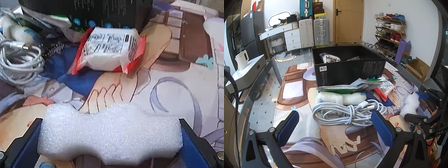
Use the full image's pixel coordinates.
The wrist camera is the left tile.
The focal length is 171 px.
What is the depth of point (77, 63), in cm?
16.2
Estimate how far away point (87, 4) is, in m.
0.178
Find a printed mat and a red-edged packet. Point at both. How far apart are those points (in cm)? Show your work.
Printed mat: pixel (185, 92), depth ≈ 14.7 cm
Red-edged packet: pixel (110, 50), depth ≈ 15.2 cm
Difference in the image plane ≈ 7.9 cm
Depth difference = 15.2 - 14.7 = 0.5 cm
Distance = √(difference in the image plane² + depth difference²) = √(7.9² + 0.5²) = 7.9 cm
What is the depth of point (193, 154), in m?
0.078
